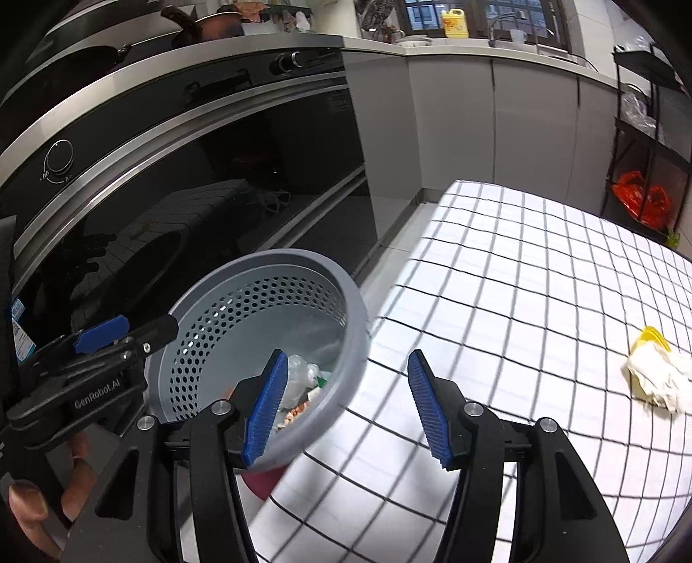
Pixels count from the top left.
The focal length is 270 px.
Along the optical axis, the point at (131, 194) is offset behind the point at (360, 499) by 11 cm.
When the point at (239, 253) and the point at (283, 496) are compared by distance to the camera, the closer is the point at (283, 496).
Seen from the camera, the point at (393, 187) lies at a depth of 93 cm.
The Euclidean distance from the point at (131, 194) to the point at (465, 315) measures 44 cm.
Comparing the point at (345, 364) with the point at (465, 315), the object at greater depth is the point at (465, 315).
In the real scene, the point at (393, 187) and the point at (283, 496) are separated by 98 cm, point to point.
